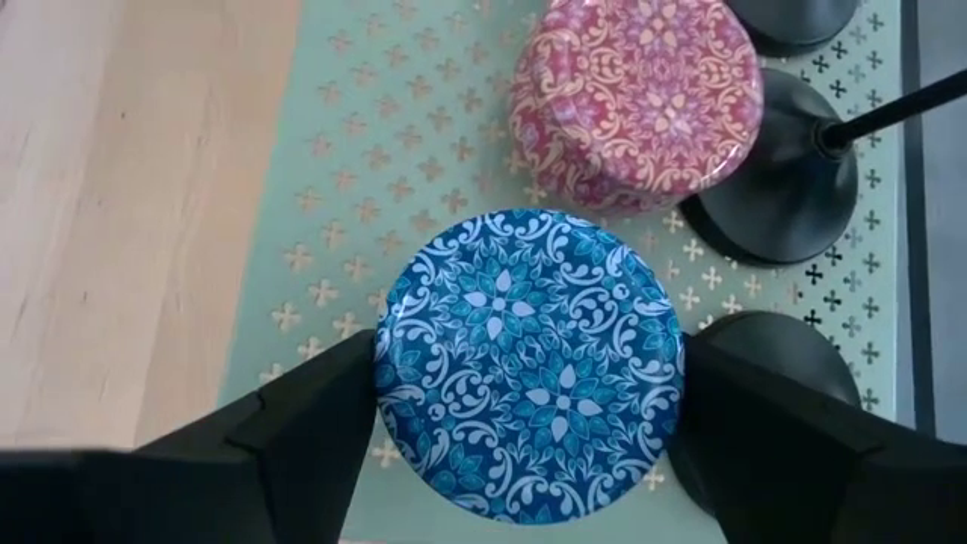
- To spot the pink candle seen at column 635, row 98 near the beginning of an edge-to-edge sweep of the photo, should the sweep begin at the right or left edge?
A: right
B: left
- A
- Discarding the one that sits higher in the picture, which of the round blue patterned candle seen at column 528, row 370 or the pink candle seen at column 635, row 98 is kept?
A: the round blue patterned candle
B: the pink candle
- A
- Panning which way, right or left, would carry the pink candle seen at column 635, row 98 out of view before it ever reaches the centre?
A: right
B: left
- B
